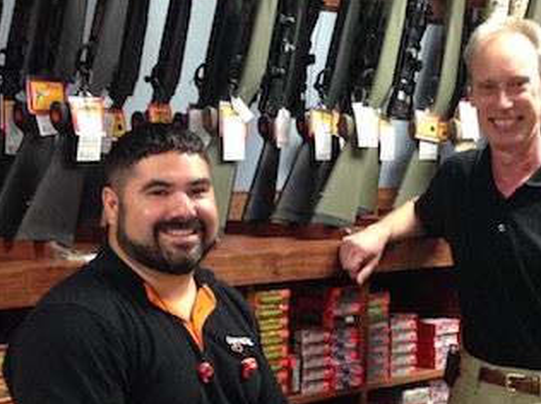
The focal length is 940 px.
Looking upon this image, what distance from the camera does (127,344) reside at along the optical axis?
1.53m

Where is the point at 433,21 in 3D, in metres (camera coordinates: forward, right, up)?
(3.41, 0.60, 0.66)

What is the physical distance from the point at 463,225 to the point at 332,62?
2.21 ft

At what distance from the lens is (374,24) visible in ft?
8.81

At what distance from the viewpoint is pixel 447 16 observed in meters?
2.96

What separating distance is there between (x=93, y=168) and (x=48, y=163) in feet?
0.36

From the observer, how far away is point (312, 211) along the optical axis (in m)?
2.48

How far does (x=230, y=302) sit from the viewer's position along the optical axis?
180 centimetres

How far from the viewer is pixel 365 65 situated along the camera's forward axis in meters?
2.66

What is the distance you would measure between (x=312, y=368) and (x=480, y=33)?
934 millimetres

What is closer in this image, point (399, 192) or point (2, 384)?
point (2, 384)

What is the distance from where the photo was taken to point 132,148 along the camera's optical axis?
1688 millimetres

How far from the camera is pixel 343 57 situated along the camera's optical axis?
266cm

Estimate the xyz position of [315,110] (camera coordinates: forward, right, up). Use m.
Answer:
(2.53, 0.12, 0.25)

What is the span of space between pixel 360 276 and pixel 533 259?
1.43ft

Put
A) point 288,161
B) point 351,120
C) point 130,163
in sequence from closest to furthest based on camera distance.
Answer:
point 130,163, point 351,120, point 288,161

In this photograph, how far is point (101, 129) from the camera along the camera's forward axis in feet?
6.96

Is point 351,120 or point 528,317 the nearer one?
point 528,317

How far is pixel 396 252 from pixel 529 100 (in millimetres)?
577

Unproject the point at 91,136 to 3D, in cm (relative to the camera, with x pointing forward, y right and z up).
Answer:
(210, -39, 14)

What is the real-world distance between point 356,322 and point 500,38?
33.3 inches

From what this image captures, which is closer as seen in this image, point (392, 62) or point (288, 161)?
point (392, 62)

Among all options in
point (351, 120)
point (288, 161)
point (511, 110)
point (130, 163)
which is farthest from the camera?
point (288, 161)
